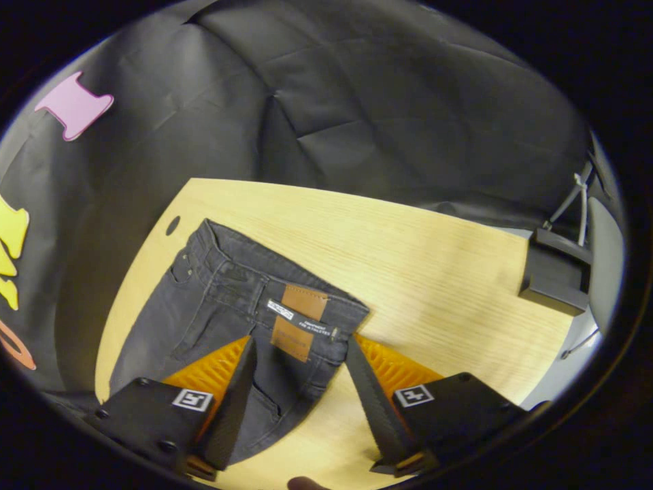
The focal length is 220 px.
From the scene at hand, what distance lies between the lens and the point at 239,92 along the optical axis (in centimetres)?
47.9

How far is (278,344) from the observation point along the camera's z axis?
0.169 meters

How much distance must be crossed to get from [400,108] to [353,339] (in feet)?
2.485

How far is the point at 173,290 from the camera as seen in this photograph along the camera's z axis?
276 millimetres

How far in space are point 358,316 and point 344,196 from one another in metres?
0.146

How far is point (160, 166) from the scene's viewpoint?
16.96 inches

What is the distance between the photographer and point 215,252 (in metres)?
0.266

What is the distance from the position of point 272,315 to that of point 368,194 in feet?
2.904

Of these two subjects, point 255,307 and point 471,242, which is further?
point 255,307

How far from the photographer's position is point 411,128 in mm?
632

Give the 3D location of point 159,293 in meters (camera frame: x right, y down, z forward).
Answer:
(-0.291, 0.097, 0.295)

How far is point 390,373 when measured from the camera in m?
0.092

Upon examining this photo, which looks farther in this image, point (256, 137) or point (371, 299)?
point (256, 137)

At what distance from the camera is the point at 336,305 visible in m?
0.166

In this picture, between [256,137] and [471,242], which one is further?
[256,137]

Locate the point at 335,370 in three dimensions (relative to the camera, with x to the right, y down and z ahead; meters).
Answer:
(0.010, 0.109, 0.144)

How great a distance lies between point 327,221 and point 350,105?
618 millimetres

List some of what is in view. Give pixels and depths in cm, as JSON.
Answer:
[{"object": "waist", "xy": [296, 292], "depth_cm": 18.4}, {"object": "jeans", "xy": [221, 306], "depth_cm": 21.8}, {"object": "table", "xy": [439, 272], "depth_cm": 16.4}]
